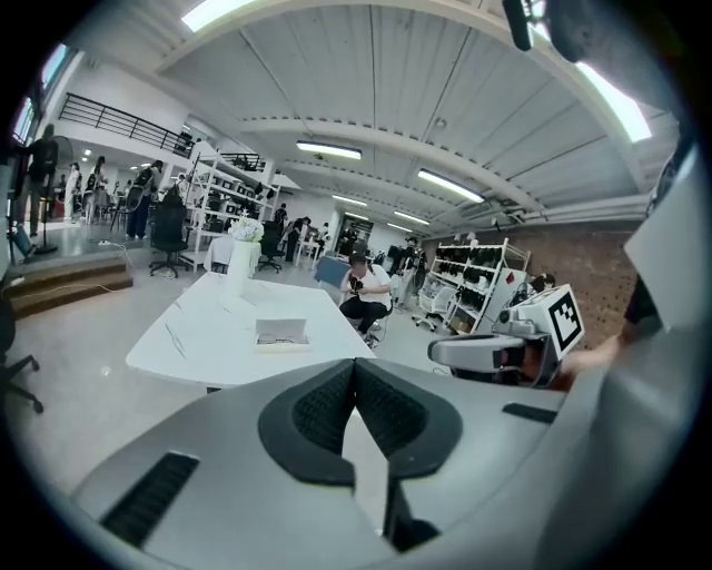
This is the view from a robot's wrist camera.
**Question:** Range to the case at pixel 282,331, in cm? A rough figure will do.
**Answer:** 51 cm

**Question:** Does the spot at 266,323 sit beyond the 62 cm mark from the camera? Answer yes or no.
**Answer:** no

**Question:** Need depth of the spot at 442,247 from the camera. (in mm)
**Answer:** 4544 mm

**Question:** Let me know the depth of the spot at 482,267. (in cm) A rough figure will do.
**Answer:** 271 cm

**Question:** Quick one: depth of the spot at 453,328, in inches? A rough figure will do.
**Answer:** 126 in

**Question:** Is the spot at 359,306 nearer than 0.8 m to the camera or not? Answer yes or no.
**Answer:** no

